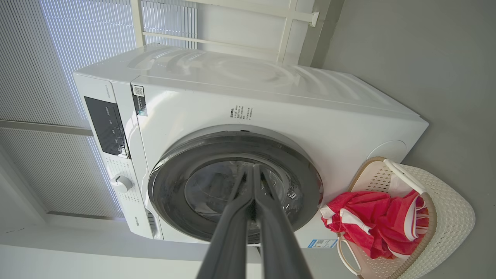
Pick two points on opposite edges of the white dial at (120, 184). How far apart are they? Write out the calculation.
True span ≈ 5.4 cm
Endpoints: (113, 177), (127, 190)
Apparent span = sqrt((127 - 113)^2 + (190 - 177)^2) = 19 px
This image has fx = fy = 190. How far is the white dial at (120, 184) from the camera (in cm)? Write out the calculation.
Depth = focal length * true span / apparent span = 190 * 5.4 / 19 = 54.0 cm
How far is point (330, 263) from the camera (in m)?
0.821
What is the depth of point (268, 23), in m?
1.084
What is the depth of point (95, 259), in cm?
180.0
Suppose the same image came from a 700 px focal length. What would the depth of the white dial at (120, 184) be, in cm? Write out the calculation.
Depth = focal length * true span / apparent span = 700 * 5.4 / 19 = 198.9 cm
